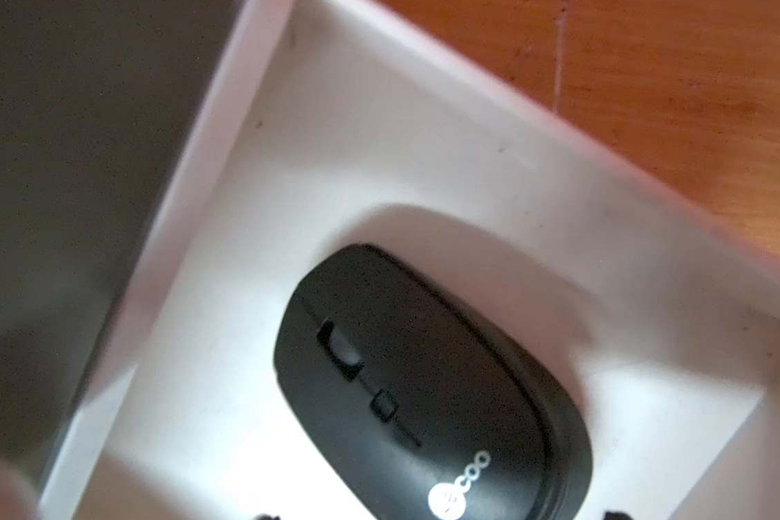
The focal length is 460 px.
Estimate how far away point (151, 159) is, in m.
0.08
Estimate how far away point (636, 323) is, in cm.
13.4
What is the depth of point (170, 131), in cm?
7.6
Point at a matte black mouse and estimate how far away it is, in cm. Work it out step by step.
Position in the image: (446, 427)
Edges: (354, 493), (498, 330)
Size in the image = √((498 - 354)² + (493 - 330)²) = 217 px
True size ≈ 5.7 cm
Distance = focal length · true size / size in the image = 460 · 5.7 / 217 = 12.1 cm
